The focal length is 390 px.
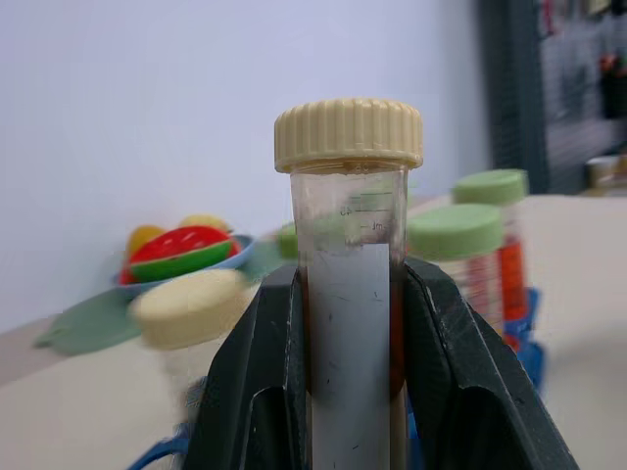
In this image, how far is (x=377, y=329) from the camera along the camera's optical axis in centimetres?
7.7

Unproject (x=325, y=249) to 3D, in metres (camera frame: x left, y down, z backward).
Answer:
(-0.002, 0.003, -0.078)

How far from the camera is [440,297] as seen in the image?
73 mm

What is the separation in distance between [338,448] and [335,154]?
0.061 metres

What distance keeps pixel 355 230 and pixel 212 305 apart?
0.214ft

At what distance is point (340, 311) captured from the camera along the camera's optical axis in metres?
0.077

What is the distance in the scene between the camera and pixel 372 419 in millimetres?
80

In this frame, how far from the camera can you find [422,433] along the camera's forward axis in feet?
0.227

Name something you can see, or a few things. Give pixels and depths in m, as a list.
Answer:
- cream-capped test tube (352,294): 0.076 m

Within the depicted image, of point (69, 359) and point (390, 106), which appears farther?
point (69, 359)

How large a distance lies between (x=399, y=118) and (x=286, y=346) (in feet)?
0.155

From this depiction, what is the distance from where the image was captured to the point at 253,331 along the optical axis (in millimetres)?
68

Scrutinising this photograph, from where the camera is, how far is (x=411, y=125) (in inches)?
3.03

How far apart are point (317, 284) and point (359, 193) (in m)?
0.020

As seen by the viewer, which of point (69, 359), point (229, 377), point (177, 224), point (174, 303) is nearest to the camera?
point (229, 377)

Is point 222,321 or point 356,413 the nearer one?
point 356,413

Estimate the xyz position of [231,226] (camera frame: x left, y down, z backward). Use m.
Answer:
(0.147, -0.017, -0.693)

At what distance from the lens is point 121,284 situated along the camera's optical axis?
1.603ft
